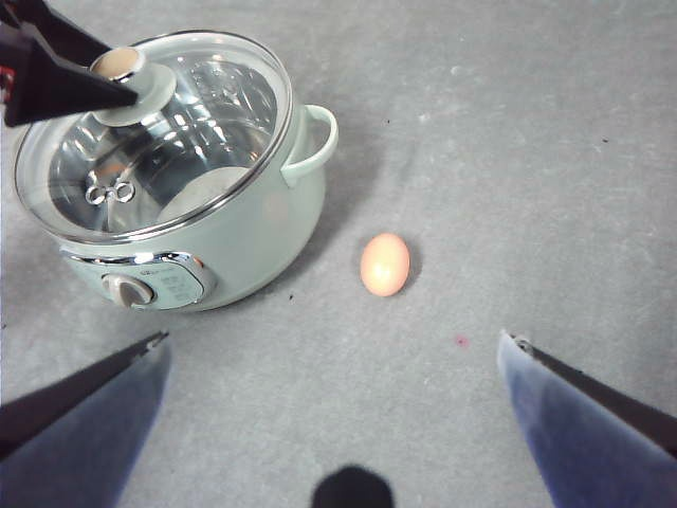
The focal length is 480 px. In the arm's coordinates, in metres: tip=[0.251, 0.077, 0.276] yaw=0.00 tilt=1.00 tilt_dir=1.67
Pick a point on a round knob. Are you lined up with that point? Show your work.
Round knob: pixel (128, 291)
Spot straight below the gripper: (398, 498)
Gap right in the image ≈ -0.197 m
Gap up in the image ≈ 0.134 m
Image right, in the arm's axes = (cos(yaw), sin(yaw)) = (cos(0.00), sin(0.00)) = (1.000, 0.000)
Image up, in the arm's axes = (-sin(yaw), cos(yaw)) = (0.000, 1.000)
Move = gap right * image right + gap up * image up = -0.197 * (1.000, 0.000) + 0.134 * (0.000, 1.000) = (-0.197, 0.134) m
New position = tip + move = (0.251, 0.077) + (-0.197, 0.134) = (0.054, 0.211) m
Length of the move = sqrt((-0.197)^2 + 0.134^2) = 0.238 m
Lined up (within 0.02 m)? 0.238 >= 0.02, so no
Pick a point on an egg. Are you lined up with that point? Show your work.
Egg: pixel (384, 265)
Spot straight below the gripper: (398, 498)
Gap right in the image ≈ 0.001 m
Gap up in the image ≈ 0.170 m
Image right, in the arm's axes = (cos(yaw), sin(yaw)) = (cos(0.00), sin(0.00)) = (1.000, 0.000)
Image up, in the arm's axes = (-sin(yaw), cos(yaw)) = (0.000, 1.000)
Move = gap right * image right + gap up * image up = 0.001 * (1.000, 0.000) + 0.170 * (0.000, 1.000) = (0.001, 0.170) m
New position = tip + move = (0.251, 0.077) + (0.001, 0.170) = (0.252, 0.247) m
Length of the move = sqrt(0.001^2 + 0.170^2) = 0.170 m
Lined up (within 0.02 m)? 0.170 >= 0.02, so no
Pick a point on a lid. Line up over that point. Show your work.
Lid: pixel (121, 175)
Spot straight below the gripper: (398, 498)
Gap right in the image ≈ -0.253 m
Gap up in the image ≈ 0.280 m
Image right, in the arm's axes = (cos(yaw), sin(yaw)) = (cos(0.00), sin(0.00)) = (1.000, 0.000)
Image up, in the arm's axes = (-sin(yaw), cos(yaw)) = (0.000, 1.000)
Move = gap right * image right + gap up * image up = -0.253 * (1.000, 0.000) + 0.280 * (0.000, 1.000) = (-0.253, 0.280) m
New position = tip + move = (0.251, 0.077) + (-0.253, 0.280) = (-0.002, 0.357) m
Length of the move = sqrt((-0.253)^2 + 0.280^2) = 0.377 m
Lined up already (within 0.02 m)? 0.377 >= 0.02, so no
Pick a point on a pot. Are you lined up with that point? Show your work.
Pot: pixel (177, 198)
Spot straight below the gripper: (398, 498)
Gap right in the image ≈ -0.214 m
Gap up in the image ≈ 0.282 m
Image right, in the arm's axes = (cos(yaw), sin(yaw)) = (cos(0.00), sin(0.00)) = (1.000, 0.000)
Image up, in the arm's axes = (-sin(yaw), cos(yaw)) = (0.000, 1.000)
Move = gap right * image right + gap up * image up = -0.214 * (1.000, 0.000) + 0.282 * (0.000, 1.000) = (-0.214, 0.282) m
New position = tip + move = (0.251, 0.077) + (-0.214, 0.282) = (0.037, 0.359) m
Length of the move = sqrt((-0.214)^2 + 0.282^2) = 0.354 m
Lined up (within 0.02 m)? 0.354 >= 0.02, so no
